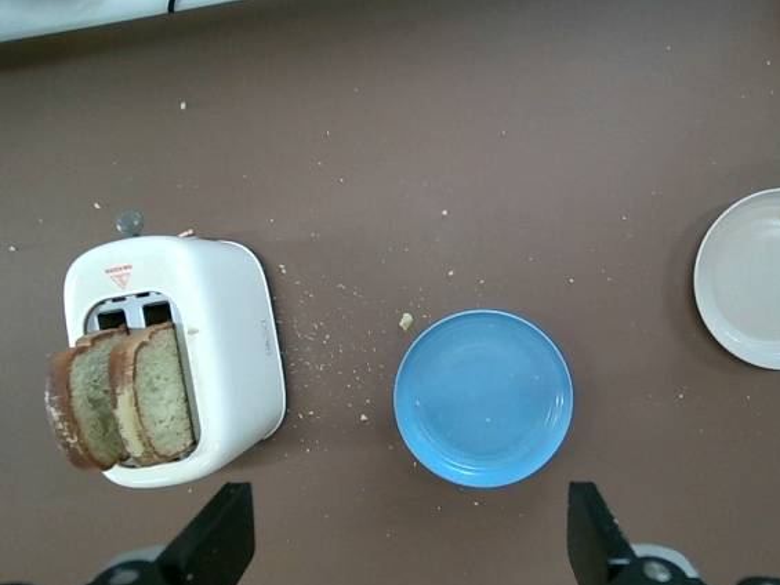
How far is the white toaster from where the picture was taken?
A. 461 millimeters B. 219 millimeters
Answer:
A
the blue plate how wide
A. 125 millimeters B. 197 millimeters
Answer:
B
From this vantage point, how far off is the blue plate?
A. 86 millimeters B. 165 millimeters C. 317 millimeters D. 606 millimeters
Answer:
D
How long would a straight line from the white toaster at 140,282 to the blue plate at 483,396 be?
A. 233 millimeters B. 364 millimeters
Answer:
B
